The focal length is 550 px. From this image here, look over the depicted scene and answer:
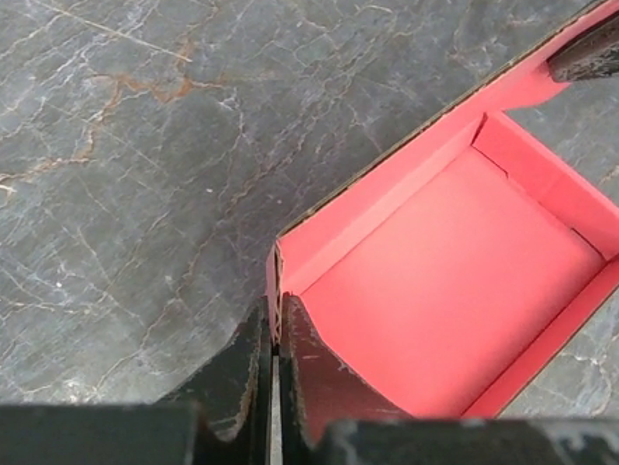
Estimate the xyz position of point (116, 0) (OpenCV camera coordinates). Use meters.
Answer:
(-0.082, -0.098, 0.230)

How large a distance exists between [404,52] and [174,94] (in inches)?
4.20

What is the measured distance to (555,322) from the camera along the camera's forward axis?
237mm

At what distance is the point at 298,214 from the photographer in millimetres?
232

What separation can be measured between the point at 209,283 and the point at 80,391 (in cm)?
6.3

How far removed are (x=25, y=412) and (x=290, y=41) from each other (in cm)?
23.2

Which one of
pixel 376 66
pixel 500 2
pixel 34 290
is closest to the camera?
pixel 34 290

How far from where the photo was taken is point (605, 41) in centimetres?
16.3

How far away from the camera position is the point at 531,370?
225 mm

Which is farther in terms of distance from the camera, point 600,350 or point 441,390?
point 600,350

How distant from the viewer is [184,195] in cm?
22.2

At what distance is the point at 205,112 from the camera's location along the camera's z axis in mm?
230

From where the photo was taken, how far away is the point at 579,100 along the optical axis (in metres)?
0.273

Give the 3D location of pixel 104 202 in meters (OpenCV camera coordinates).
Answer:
(-0.081, -0.012, 0.214)

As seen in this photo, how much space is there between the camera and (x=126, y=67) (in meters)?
0.226

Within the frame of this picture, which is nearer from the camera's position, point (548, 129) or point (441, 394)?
point (441, 394)

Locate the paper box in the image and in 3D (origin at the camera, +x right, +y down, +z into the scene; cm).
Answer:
[458,283], at (6.3, 2.2, 23.5)

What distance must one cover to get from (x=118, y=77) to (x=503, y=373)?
201mm
